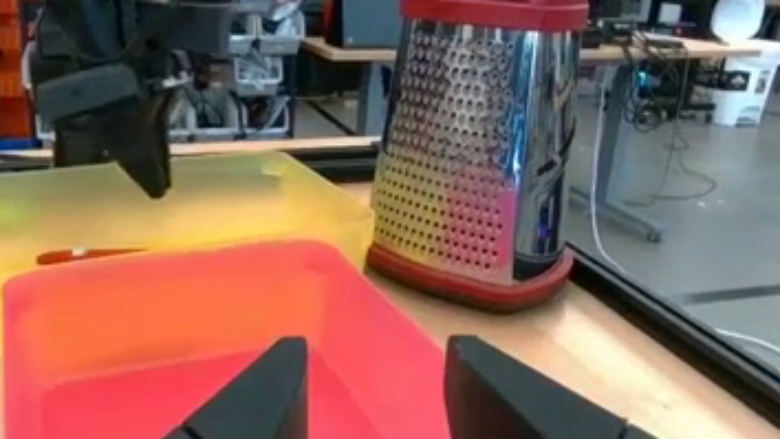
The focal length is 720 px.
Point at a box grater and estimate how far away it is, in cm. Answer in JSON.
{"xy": [481, 124], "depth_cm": 48.1}
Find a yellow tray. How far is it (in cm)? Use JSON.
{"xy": [245, 197], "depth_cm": 63.8}
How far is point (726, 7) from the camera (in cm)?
401.3
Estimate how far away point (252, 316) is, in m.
0.447
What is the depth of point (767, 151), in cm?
431.2
